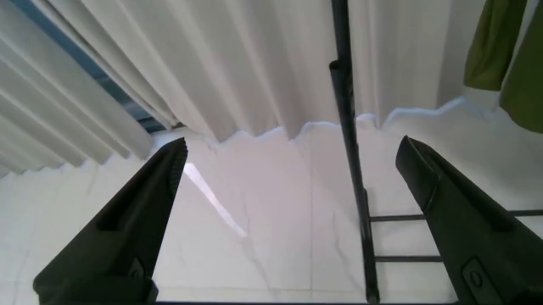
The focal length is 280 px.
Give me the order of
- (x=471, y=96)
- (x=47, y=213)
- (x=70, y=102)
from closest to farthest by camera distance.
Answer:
(x=471, y=96) → (x=70, y=102) → (x=47, y=213)

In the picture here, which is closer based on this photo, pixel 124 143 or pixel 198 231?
pixel 198 231

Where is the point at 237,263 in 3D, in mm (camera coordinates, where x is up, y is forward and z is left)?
(-423, 1064, 125)

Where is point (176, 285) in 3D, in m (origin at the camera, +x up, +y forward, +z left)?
(-0.519, 1.082, 0.366)

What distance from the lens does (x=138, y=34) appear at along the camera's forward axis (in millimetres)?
1076

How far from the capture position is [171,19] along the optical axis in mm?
1024

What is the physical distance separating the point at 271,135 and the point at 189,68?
50.6 centimetres

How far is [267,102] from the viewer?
129.6 centimetres

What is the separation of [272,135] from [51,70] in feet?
3.35

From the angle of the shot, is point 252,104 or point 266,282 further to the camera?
point 252,104

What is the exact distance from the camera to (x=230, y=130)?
149.2 centimetres

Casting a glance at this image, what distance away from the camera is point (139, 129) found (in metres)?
1.55

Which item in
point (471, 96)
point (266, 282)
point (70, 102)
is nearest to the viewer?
point (266, 282)

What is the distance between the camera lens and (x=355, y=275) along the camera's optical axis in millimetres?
913

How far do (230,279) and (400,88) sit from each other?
1043 millimetres

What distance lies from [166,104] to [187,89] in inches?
11.22

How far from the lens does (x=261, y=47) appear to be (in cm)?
104.4

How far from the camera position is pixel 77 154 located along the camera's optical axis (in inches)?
67.58

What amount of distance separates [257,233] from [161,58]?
811 millimetres

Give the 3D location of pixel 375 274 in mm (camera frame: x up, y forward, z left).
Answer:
(-384, 875, -338)

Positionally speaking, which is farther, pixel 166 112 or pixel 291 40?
pixel 166 112

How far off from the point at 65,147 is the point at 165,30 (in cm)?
112.6

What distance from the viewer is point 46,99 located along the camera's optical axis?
1372 millimetres
